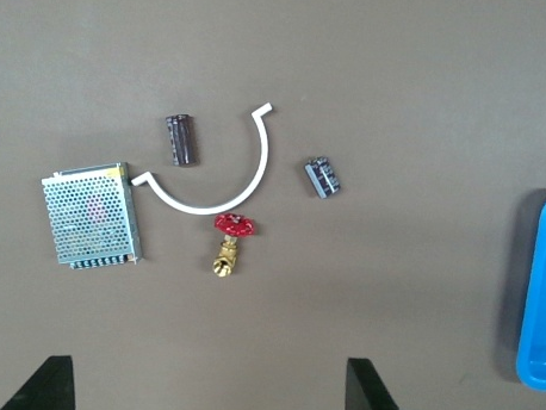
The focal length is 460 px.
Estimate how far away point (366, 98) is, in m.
0.580
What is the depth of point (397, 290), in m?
0.614
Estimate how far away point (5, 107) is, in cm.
59.4
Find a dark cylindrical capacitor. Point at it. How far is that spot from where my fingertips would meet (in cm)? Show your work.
Where the fingertips would meet: pixel (209, 383), depth ≈ 16.4 cm
Dark cylindrical capacitor: pixel (180, 142), depth ≈ 57.0 cm
Ahead = object depth - fingertip depth = 57.0 - 16.4 = 40.6 cm
Right of the fingertips ≈ -6.1 cm
Down from the fingertips ≈ -14.4 cm
Straight-line distance = √(ahead² + right² + down²) = √(40.6² + (-6.1)² + (-14.4)²) = 43.5 cm
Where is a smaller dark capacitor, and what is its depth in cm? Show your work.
Location: (323, 176)
Opposite edges: (313, 159), (332, 194)
Size in pixels = √((332 - 313)² + (194 - 159)²) = 40 px
True size ≈ 4.8 cm
Distance from the camera = focal length × true size / size in pixels = 460 × 4.8 / 40 = 55.2 cm
